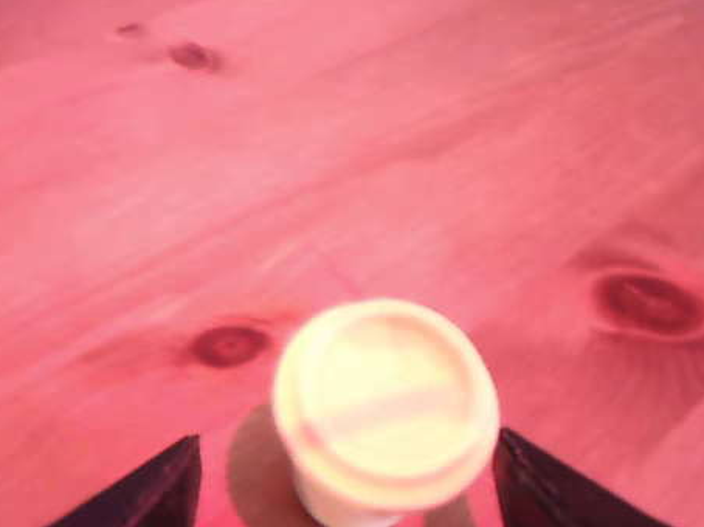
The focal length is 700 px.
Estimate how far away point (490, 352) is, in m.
0.164
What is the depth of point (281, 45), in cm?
21.7
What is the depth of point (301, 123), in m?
0.200
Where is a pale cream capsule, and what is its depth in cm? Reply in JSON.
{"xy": [385, 400], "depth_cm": 10.8}
